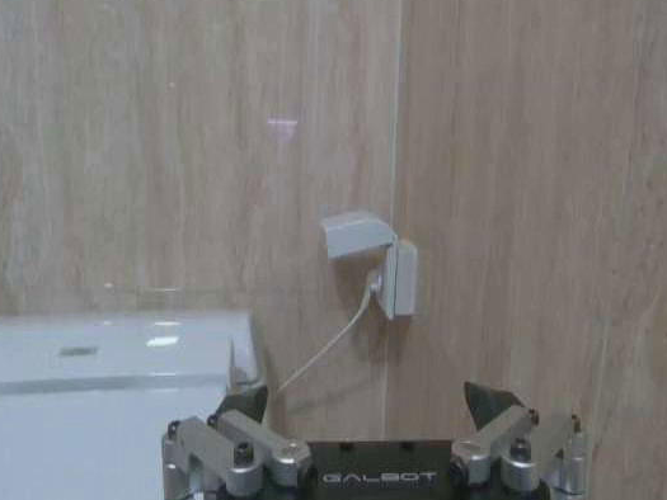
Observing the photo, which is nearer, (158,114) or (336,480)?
(336,480)

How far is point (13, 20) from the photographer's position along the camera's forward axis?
2.273 ft

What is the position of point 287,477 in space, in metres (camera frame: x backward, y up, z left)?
(-0.119, -0.050, 0.013)

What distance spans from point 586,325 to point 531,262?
0.08 m

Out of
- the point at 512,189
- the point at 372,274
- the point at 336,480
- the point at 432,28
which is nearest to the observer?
the point at 336,480

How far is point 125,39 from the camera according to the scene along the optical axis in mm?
713

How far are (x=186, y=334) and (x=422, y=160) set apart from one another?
406 millimetres

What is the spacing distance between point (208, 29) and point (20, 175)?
0.36m

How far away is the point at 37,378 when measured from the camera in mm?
425

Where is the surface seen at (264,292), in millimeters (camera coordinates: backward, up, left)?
(-803, -62, 131)

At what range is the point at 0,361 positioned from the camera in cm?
46.8

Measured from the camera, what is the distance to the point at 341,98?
2.474 feet

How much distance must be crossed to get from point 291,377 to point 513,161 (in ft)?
1.83

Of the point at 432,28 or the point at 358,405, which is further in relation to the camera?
the point at 358,405

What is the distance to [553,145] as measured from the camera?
1.153ft

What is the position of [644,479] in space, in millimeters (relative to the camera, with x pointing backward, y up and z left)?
(-254, -113, -204)

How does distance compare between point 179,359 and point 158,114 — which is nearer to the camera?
point 179,359

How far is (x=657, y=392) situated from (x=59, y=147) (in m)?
0.84

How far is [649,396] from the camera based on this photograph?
25.2cm

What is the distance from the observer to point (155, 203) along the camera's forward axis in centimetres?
75.1

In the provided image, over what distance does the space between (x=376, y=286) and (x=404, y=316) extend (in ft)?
0.24

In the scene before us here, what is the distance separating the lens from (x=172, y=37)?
0.72 metres

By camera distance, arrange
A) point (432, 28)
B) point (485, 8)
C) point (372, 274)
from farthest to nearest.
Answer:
1. point (372, 274)
2. point (432, 28)
3. point (485, 8)
